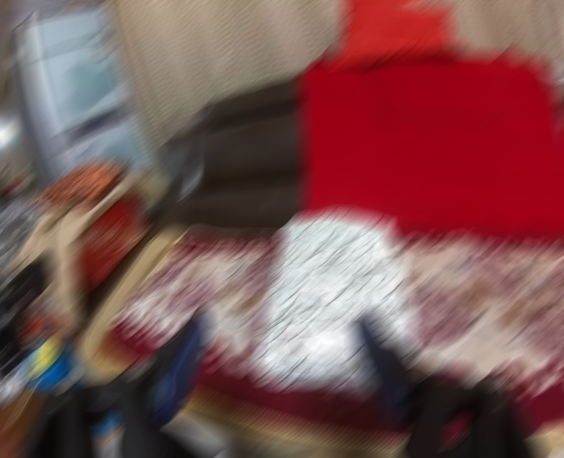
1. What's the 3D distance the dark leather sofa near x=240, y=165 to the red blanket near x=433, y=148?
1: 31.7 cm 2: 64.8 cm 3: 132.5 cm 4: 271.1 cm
2
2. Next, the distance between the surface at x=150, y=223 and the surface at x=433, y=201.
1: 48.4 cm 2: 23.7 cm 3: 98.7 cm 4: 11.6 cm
3
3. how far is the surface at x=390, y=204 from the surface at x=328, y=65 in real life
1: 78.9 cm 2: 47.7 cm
2
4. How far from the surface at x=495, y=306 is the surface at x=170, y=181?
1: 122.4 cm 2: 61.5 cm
1
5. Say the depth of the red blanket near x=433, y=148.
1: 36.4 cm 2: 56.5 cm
2
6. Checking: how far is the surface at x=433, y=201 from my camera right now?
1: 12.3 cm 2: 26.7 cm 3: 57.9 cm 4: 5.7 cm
3
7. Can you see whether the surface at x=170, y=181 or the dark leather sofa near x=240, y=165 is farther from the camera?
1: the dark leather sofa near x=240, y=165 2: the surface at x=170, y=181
2
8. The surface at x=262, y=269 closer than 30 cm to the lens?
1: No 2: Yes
1
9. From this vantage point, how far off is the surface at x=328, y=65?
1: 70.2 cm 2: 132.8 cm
1
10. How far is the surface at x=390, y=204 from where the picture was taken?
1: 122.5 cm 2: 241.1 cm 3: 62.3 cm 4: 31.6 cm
3
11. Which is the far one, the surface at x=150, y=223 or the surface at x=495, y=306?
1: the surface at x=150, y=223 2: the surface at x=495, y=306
1
